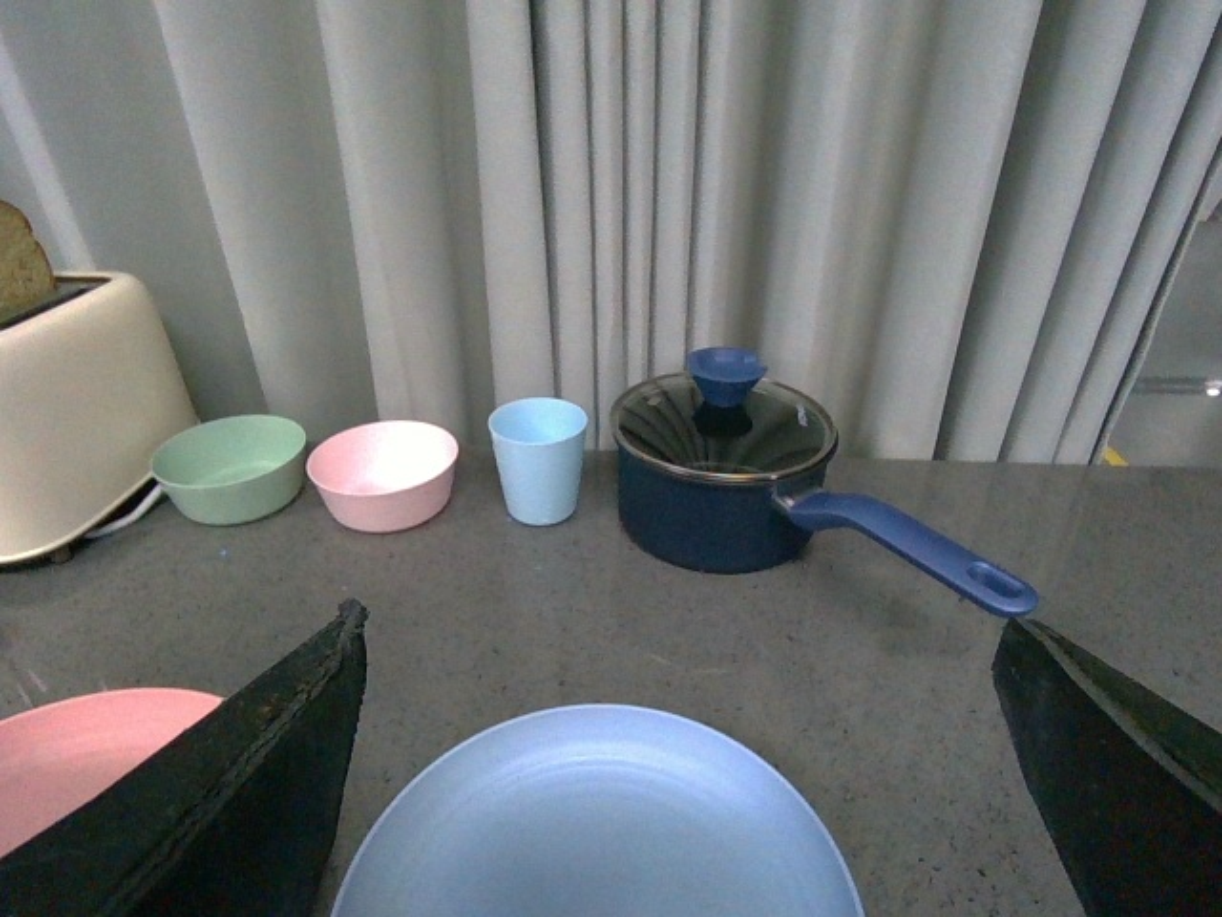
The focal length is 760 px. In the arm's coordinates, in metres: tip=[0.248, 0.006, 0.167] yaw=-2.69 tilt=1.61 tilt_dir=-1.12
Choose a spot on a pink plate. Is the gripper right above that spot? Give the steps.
Pink plate: at (65, 749)
Going straight down, the gripper lands: below the image
Error right in the image ≈ -0.298 m
Error up in the image ≈ 0.198 m
Image right, in the arm's axes = (cos(yaw), sin(yaw)) = (cos(-2.69), sin(-2.69)) = (-0.900, -0.436)
Image up, in the arm's axes = (-sin(yaw), cos(yaw)) = (0.436, -0.900)
Move = error right * image right + error up * image up = -0.298 * (-0.900, -0.436) + 0.198 * (0.436, -0.900) = (0.355, -0.048) m
New position = tip + move = (0.248, 0.006) + (0.355, -0.048) = (0.603, -0.042) m
Length of the move = sqrt(0.355^2 + (-0.048)^2) = 0.358 m
Lined up (within 0.02 m)? 0.358 >= 0.02, so no
